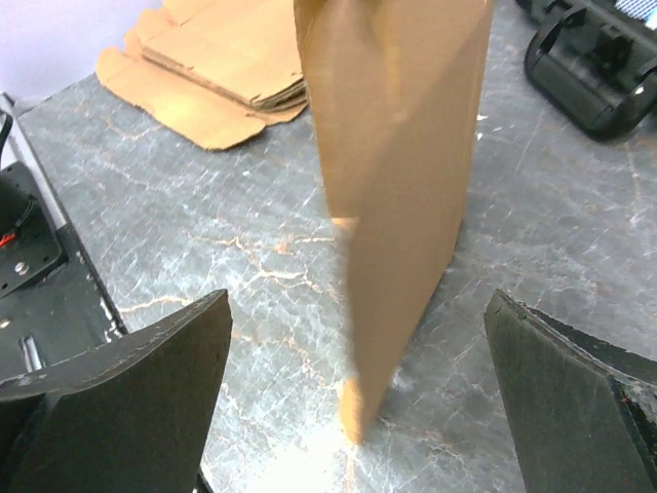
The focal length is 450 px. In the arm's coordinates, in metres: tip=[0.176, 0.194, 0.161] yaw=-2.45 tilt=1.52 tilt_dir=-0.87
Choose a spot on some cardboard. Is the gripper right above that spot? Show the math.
Cardboard: pixel (392, 53)
Where the gripper would land: (410, 419)
Offset right in the picture ≈ 0.021 m (as if seen from straight overhead; perspective puts the point's pixel left of the landing spot)
Offset up in the picture ≈ 0.074 m
Picture right, in the arm's axes = (cos(yaw), sin(yaw)) = (cos(-2.45), sin(-2.45)) = (-0.770, -0.638)
Picture up, in the arm's axes = (-sin(yaw), cos(yaw)) = (0.638, -0.770)
Move = offset right × picture right + offset up × picture up = 0.021 × (-0.770, -0.638) + 0.074 × (0.638, -0.770) = (0.031, -0.070) m
New position = tip + move = (0.176, 0.194) + (0.031, -0.070) = (0.207, 0.124) m
Distance to move = √(0.031² + (-0.070)²) = 0.077 m
Lined up (within 0.02 m)? 0.077 ≥ 0.02, so no
